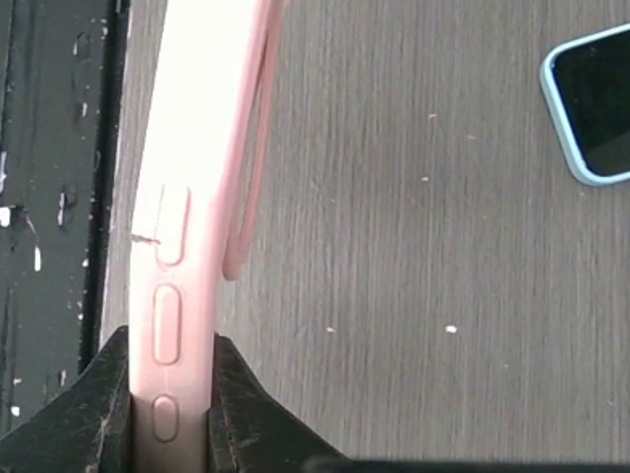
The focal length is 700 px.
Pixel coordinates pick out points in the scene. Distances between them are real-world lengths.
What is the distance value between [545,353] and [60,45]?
32.0 cm

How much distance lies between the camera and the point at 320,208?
0.390m

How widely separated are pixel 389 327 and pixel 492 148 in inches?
4.29

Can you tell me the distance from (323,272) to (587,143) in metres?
0.147

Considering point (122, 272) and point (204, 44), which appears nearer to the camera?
point (204, 44)

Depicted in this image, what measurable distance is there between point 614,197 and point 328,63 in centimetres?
16.4

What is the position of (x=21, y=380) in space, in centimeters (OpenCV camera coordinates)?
(-16.9, 8.3, 37.7)

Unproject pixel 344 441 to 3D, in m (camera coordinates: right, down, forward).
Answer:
(0.015, 0.109, 0.375)

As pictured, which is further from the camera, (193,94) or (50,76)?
(50,76)

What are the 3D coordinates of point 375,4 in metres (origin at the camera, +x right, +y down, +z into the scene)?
(0.031, -0.128, 0.403)

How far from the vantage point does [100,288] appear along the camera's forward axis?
39.2 cm

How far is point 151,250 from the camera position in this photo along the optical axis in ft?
0.300

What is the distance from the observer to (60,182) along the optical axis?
392mm

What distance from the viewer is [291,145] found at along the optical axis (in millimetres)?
394

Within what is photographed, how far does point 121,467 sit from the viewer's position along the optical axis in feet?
0.285

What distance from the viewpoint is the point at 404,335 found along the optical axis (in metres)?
0.381

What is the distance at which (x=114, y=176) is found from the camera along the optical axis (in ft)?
1.292

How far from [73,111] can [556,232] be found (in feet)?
0.902

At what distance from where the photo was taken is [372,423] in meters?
0.376

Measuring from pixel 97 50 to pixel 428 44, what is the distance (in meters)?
0.188

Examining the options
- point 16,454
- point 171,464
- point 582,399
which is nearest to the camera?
point 16,454

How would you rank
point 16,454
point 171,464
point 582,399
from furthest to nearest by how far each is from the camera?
point 582,399
point 171,464
point 16,454

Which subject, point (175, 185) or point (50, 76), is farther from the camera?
point (50, 76)
